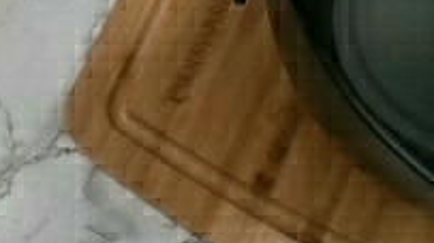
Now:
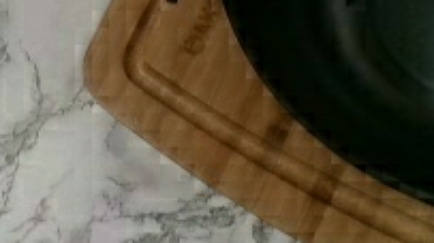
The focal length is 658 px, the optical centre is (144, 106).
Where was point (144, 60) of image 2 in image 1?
[127, 109]
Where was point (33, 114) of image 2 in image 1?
[5, 161]
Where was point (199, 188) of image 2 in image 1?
[183, 237]
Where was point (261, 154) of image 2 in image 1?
[250, 202]
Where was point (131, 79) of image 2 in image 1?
[115, 128]
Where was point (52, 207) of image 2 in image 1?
out of view
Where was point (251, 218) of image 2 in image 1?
out of view
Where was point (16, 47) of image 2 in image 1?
out of view
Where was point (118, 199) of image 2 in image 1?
out of view
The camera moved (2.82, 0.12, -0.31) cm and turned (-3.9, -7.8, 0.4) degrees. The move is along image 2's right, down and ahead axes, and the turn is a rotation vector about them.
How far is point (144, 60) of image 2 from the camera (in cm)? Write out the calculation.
Same point in image 1: (127, 109)
Lens distortion: small
Without the rotation = (127, 109) rotated by (3.9, 7.8, -0.4) degrees = (217, 64)
Parallax in x = 217 - 144 = 73 px
Pixels from centre = 217 - 144 = 73 px
Depth = (focal length × move right - pixels from centre × move ahead) / parallax = (658 × 2.82 - 73 × (-0.31)) / 73 = (1855.56 - (-22.63)) / 73 = 1878.19 / 73 = 25.7 cm
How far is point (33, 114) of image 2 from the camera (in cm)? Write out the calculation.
Same point in image 1: (5, 161)
Lens distortion: small
Without the rotation = (5, 161) rotated by (3.9, 7.8, -0.4) degrees = (97, 116)
Parallax in x = 97 - 33 = 64 px
Pixels from centre = 97 - 144 = -47 px
Depth = (focal length × move right - pixels from centre × move ahead) / parallax = (658 × 2.82 - (-47) × (-0.31)) / 64 = (1855.56 - 14.57) / 64 = 1840.99 / 64 = 28.8 cm
